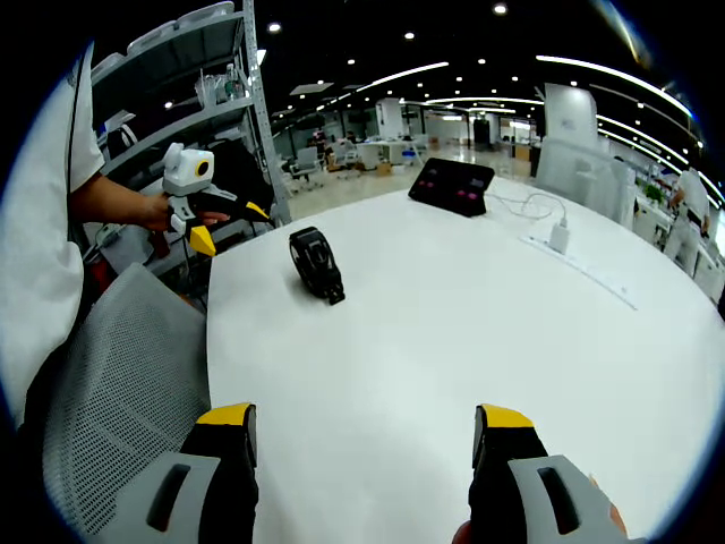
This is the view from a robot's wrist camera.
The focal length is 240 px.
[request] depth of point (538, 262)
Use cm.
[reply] Close to 32.4 centimetres.
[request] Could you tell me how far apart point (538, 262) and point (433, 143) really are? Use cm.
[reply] They're about 571.4 centimetres apart.
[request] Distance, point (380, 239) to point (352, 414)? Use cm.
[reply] ~34.2 centimetres
